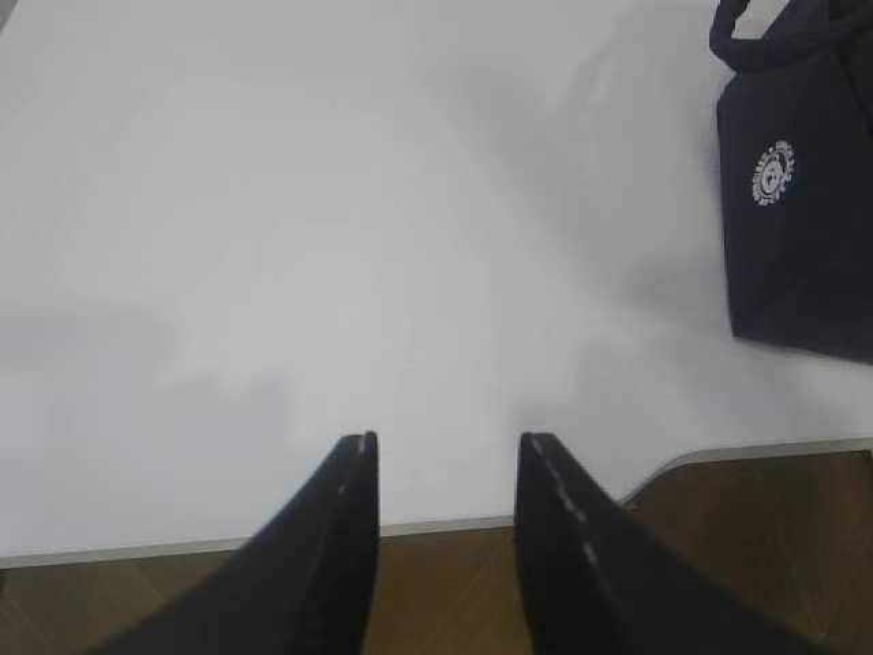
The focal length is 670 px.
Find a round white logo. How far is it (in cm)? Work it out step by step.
Pixel: (774, 169)
Endpoints: (758, 202), (787, 144)
Size in the image = √((787 - 758)² + (202 - 144)²) = 65 px
Physical size ≈ 3.2 cm
Depth = focal length · physical size / size in the image = 670 · 3.2 / 65 = 33.0 cm
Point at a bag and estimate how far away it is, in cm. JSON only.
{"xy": [795, 108], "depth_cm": 33.7}
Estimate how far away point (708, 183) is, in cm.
43.5
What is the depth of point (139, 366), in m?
0.355
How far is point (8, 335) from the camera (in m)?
0.367
